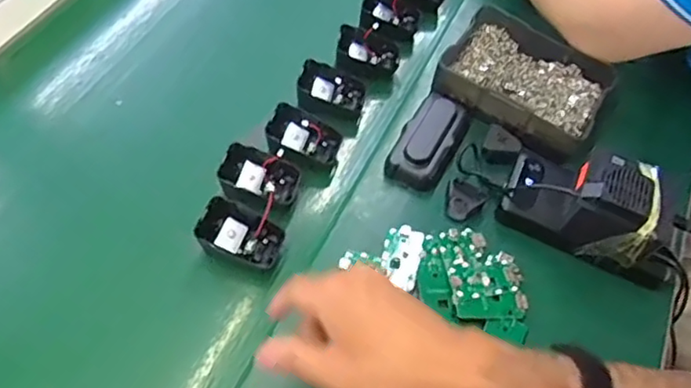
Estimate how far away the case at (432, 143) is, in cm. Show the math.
Edge pixels: (450, 99), (403, 187)
True span ~ 9.6 cm
Apparent span = sqrt((450 - 403)**2 + (187 - 99)**2) = 100 px
Focal length ~ 600 px
Distance = focal length * true span / apparent span = 600 * 9.6 / 100 = 57.6 cm
